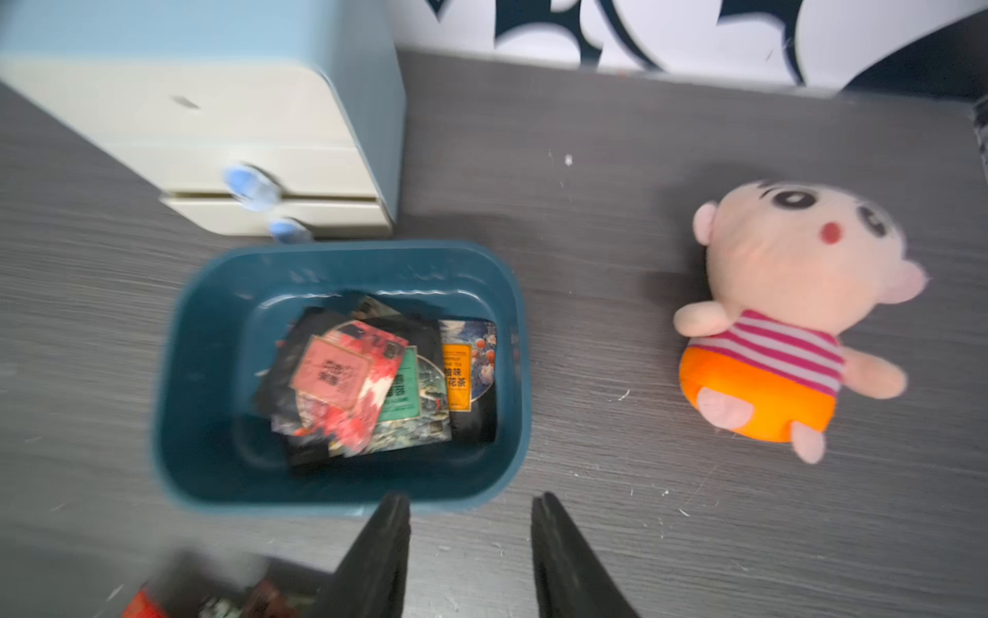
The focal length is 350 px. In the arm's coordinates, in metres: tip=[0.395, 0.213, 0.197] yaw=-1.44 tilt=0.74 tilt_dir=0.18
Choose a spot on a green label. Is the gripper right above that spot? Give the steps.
Green label: pixel (399, 406)
Going straight down, the gripper lands at: (491, 450)
Gap right in the picture ≈ -0.065 m
Gap up in the picture ≈ 0.029 m
Picture right, in the arm's axes = (cos(yaw), sin(yaw)) = (cos(-1.44), sin(-1.44)) = (0.130, -0.991)
Picture up, in the arm's axes = (-sin(yaw), cos(yaw)) = (0.991, 0.130)
Move = gap right × picture right + gap up × picture up = -0.065 × (0.130, -0.991) + 0.029 × (0.991, 0.130) = (0.020, 0.068) m
New position = tip + move = (0.395, 0.213) + (0.020, 0.068) = (0.415, 0.281) m
Distance to move = √(0.020² + 0.068²) = 0.071 m
Lined up (within 0.02 m)? 0.071 ≥ 0.02, so no
